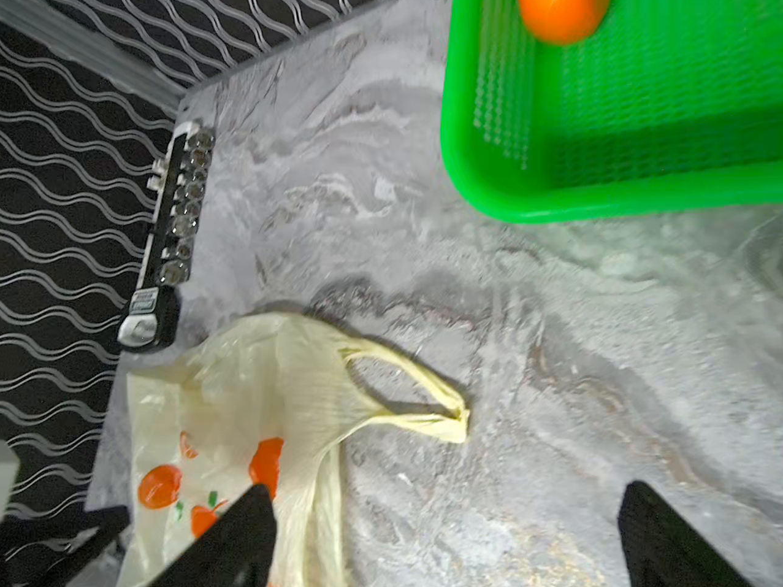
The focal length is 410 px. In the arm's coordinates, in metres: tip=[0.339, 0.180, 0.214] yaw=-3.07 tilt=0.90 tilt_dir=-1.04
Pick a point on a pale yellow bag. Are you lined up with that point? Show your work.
Pale yellow bag: at (268, 373)
Spot straight below the gripper: (606, 452)
Gap right in the image ≈ -0.301 m
Gap up in the image ≈ 0.056 m
Image right, in the arm's axes = (cos(yaw), sin(yaw)) = (cos(-3.07), sin(-3.07)) = (-0.997, -0.072)
Image up, in the arm's axes = (-sin(yaw), cos(yaw)) = (0.072, -0.997)
Move = gap right × image right + gap up × image up = -0.301 × (-0.997, -0.072) + 0.056 × (0.072, -0.997) = (0.304, -0.034) m
Target = tip + move = (0.339, 0.180) + (0.304, -0.034) = (0.643, 0.146) m
Distance to move = √(0.304² + (-0.034)²) = 0.306 m
Lined up (within 0.02 m)? 0.306 ≥ 0.02, so no
